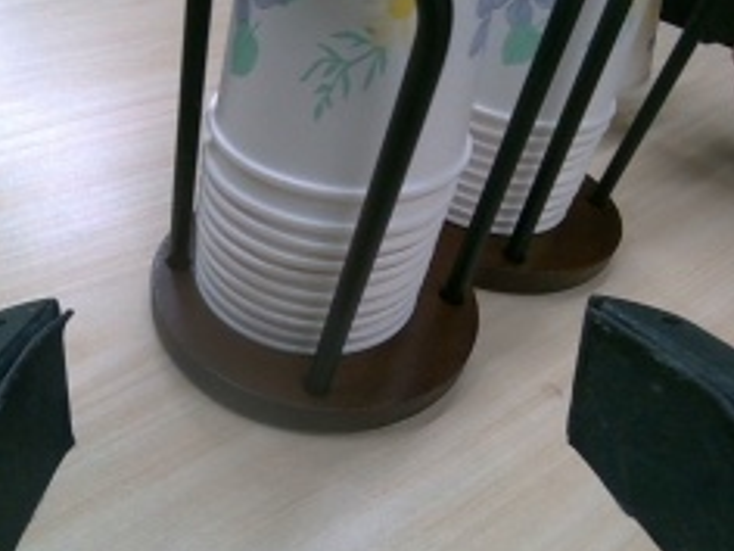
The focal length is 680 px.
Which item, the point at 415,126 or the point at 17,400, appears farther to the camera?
the point at 415,126

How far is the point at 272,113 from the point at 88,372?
0.095 m

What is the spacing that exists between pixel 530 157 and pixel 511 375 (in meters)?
0.075

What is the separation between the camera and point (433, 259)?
246 millimetres

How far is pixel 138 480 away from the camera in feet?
0.548

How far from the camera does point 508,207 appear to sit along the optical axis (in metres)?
0.257

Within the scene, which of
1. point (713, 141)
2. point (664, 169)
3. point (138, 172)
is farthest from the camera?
point (713, 141)

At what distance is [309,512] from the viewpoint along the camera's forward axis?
0.173m

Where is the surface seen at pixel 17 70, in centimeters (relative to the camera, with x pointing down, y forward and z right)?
(-10.3, 31.6, -17.4)

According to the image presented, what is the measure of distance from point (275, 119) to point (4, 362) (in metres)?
0.098

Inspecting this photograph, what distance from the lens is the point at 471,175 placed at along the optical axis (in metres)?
0.251

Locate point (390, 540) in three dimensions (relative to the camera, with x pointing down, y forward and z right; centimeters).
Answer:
(6.7, 17.3, 0.6)

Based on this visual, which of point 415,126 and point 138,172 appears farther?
point 138,172

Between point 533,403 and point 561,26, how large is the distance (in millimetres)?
110

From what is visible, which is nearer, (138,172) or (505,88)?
(505,88)

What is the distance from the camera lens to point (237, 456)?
18.0 cm

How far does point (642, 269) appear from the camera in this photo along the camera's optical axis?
0.950ft

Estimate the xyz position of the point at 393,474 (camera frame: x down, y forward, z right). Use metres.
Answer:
(0.055, 0.188, 0.007)

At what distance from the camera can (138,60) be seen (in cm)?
34.9

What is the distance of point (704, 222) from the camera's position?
329 millimetres

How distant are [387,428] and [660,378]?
4.84 inches

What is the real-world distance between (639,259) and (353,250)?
0.591 ft

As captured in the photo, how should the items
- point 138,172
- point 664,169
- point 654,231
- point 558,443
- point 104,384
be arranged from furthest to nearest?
point 664,169
point 654,231
point 138,172
point 558,443
point 104,384
